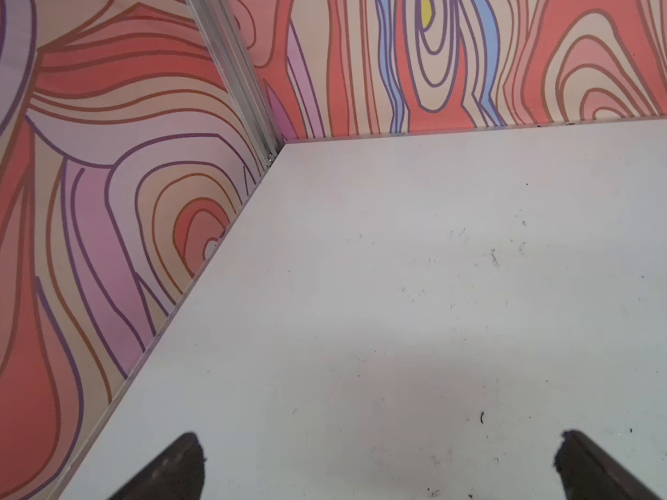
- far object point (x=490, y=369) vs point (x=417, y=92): Point (x=417, y=92)
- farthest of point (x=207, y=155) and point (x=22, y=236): Point (x=207, y=155)
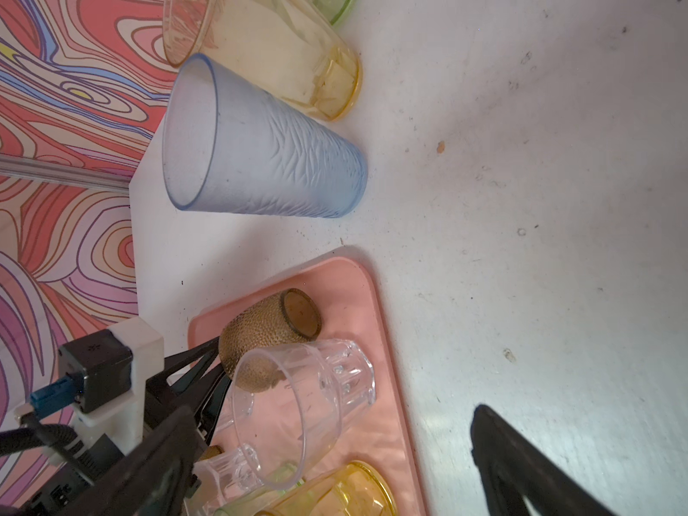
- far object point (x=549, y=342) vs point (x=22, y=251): Point (x=22, y=251)
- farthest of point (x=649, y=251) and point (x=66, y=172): Point (x=66, y=172)
